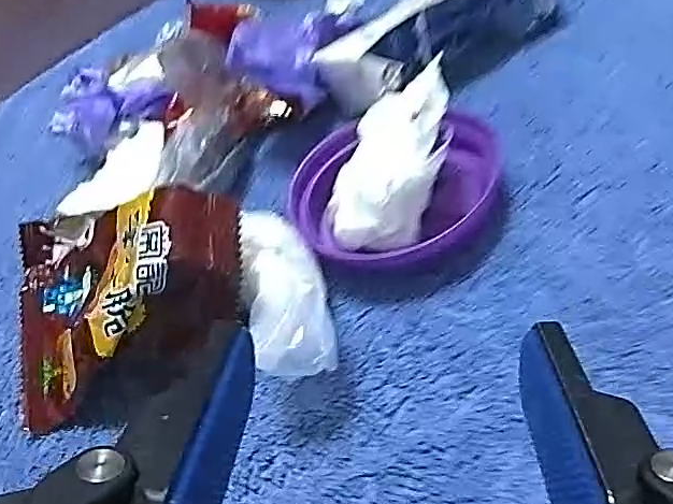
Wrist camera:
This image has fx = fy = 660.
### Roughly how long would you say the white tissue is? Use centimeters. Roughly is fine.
7cm.

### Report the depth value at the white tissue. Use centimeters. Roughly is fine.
22cm.

